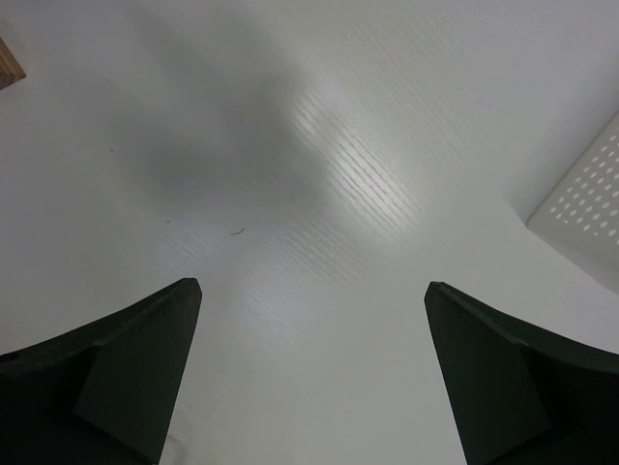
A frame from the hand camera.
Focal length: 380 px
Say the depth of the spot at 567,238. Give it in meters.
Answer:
0.265 m
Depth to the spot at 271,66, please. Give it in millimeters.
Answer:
250 mm
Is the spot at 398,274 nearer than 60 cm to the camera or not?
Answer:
Yes
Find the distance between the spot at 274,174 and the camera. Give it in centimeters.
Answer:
27.4 cm
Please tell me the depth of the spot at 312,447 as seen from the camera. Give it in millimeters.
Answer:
362 mm
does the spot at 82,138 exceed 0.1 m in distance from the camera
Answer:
Yes
